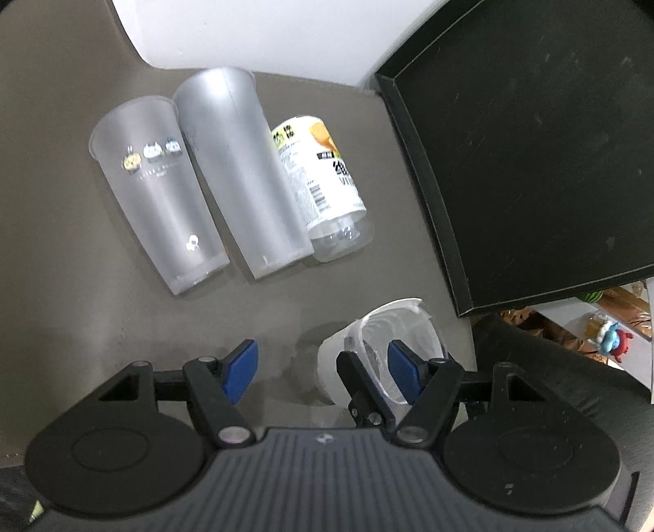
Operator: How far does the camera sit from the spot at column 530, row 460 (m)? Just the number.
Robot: 0.044
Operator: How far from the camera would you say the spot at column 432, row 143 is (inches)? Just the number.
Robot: 13.7
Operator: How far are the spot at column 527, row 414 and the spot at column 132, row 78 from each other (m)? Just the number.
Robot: 0.412
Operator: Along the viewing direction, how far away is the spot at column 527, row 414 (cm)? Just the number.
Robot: 5.9
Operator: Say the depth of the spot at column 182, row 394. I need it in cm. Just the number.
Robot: 8.9
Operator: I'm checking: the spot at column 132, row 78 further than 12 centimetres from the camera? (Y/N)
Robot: Y
